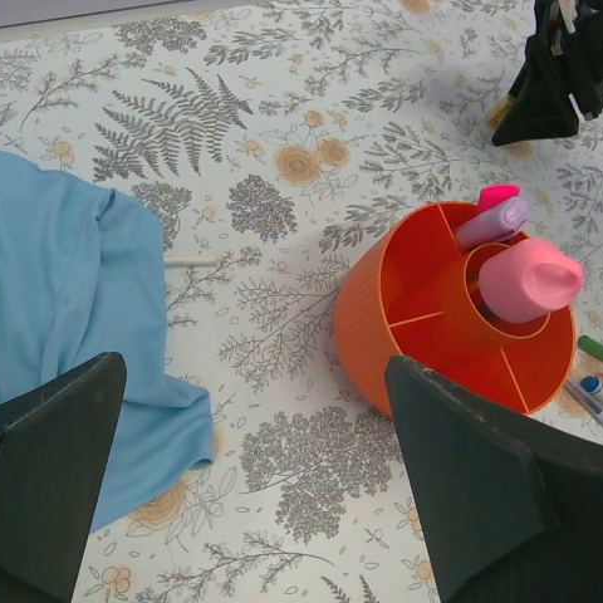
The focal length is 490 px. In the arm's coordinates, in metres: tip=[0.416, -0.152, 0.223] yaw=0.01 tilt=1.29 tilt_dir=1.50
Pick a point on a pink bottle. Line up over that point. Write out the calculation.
Pink bottle: pixel (529, 282)
Spot straight below the gripper: (174, 443)
Gap right in the picture ≈ 0.160 m
Gap up in the picture ≈ 0.070 m
Picture right, in the arm's axes = (cos(yaw), sin(yaw)) = (cos(0.01), sin(0.01)) = (1.000, 0.010)
Picture up, in the arm's axes = (-sin(yaw), cos(yaw)) = (-0.010, 1.000)
Move = gap right · picture right + gap up · picture up = 0.160 · (1.000, 0.010) + 0.070 · (-0.010, 1.000) = (0.159, 0.072) m
New position = tip + move = (0.416, -0.152) + (0.159, 0.072) = (0.575, -0.080) m
Length of the move = √(0.159² + 0.072²) = 0.175 m
Already lined up (within 0.02 m)? 0.175 ≥ 0.02, so no
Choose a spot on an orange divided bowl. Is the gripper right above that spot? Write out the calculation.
Orange divided bowl: pixel (403, 302)
Spot straight below the gripper: (174, 443)
Gap right in the picture ≈ 0.146 m
Gap up in the picture ≈ 0.096 m
Picture right, in the arm's axes = (cos(yaw), sin(yaw)) = (cos(0.01), sin(0.01)) = (1.000, 0.010)
Picture up, in the arm's axes = (-sin(yaw), cos(yaw)) = (-0.010, 1.000)
Move = gap right · picture right + gap up · picture up = 0.146 · (1.000, 0.010) + 0.096 · (-0.010, 1.000) = (0.145, 0.097) m
New position = tip + move = (0.416, -0.152) + (0.145, 0.097) = (0.561, -0.055) m
Length of the move = √(0.145² + 0.097²) = 0.174 m
Lined up (within 0.02 m)? 0.174 ≥ 0.02, so no
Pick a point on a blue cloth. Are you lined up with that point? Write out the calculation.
Blue cloth: pixel (13, 270)
Spot straight below the gripper: (174, 443)
Gap right in the picture ≈ -0.114 m
Gap up in the picture ≈ 0.101 m
Picture right, in the arm's axes = (cos(yaw), sin(yaw)) = (cos(0.01), sin(0.01)) = (1.000, 0.010)
Picture up, in the arm's axes = (-sin(yaw), cos(yaw)) = (-0.010, 1.000)
Move = gap right · picture right + gap up · picture up = -0.114 · (1.000, 0.010) + 0.101 · (-0.010, 1.000) = (-0.115, 0.100) m
New position = tip + move = (0.416, -0.152) + (-0.115, 0.100) = (0.301, -0.052) m
Length of the move = √((-0.115)² + 0.100²) = 0.152 m
Lined up (within 0.02 m)? 0.152 ≥ 0.02, so no
